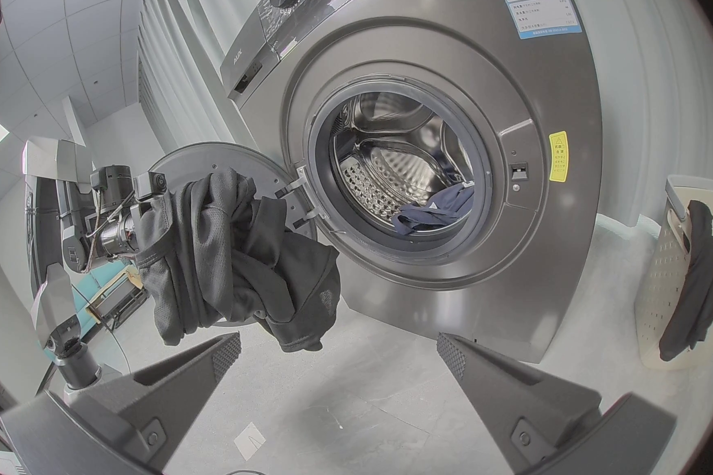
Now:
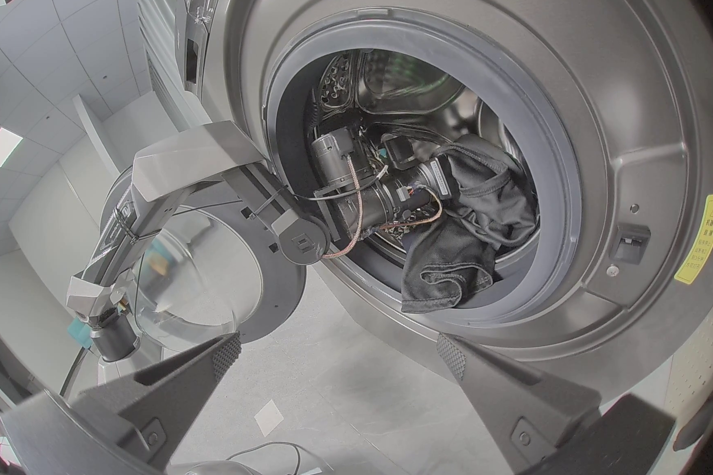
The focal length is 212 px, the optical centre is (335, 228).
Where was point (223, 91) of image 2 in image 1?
[274, 104]
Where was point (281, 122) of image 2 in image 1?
[320, 133]
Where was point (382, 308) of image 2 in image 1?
[378, 271]
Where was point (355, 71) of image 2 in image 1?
[353, 100]
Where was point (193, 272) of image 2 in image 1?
hidden
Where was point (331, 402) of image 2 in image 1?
[334, 378]
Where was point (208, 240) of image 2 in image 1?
hidden
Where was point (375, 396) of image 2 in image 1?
[373, 365]
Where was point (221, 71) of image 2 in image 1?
[280, 90]
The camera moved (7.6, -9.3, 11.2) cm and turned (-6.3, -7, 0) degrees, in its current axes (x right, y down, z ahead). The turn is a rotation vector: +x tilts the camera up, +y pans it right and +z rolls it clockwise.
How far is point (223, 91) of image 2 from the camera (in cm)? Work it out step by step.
In image 1: (274, 104)
Lens distortion: too large to triangulate
Depth by eye ≈ 23.1 cm
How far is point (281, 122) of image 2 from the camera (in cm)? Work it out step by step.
In image 1: (320, 133)
Lens distortion: too large to triangulate
Depth by eye ≈ 21.3 cm
